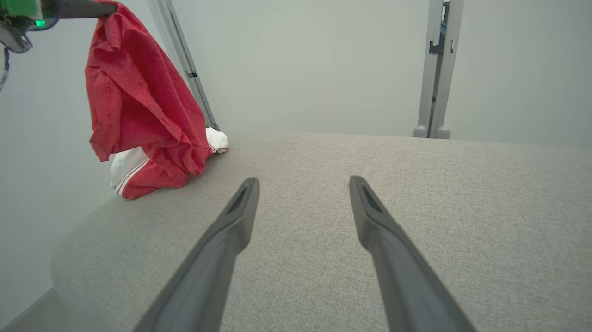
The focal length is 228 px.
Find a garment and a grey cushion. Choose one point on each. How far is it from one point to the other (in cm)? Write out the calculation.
Garment: pixel (138, 107), depth ~ 32.3 cm
Grey cushion: pixel (323, 193), depth ~ 34.7 cm
Offset across the image ~ 29.8 cm
Depth offset = 34.7 - 32.3 = 2.4 cm
Total distance = sqrt(offset across the image**2 + depth offset**2) = sqrt(29.8**2 + 2.4**2) = 29.9 cm
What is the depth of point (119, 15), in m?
0.275
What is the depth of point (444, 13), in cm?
61.1
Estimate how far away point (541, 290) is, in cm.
18.9
